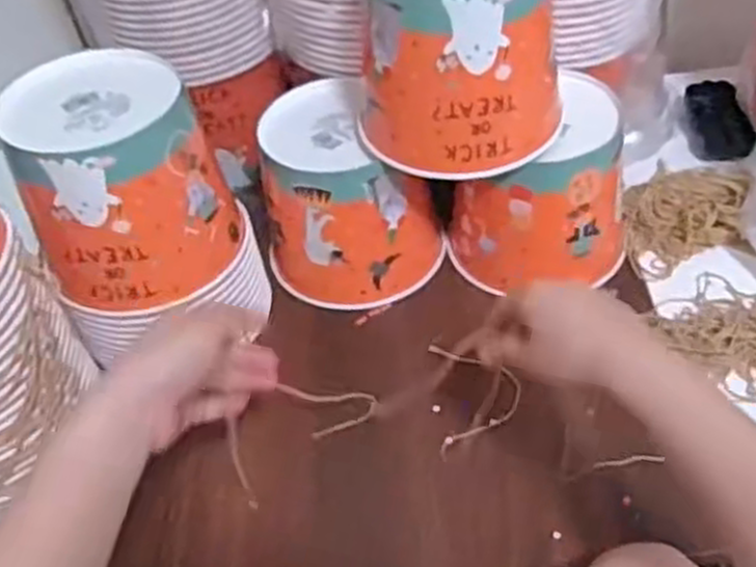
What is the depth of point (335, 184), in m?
0.654
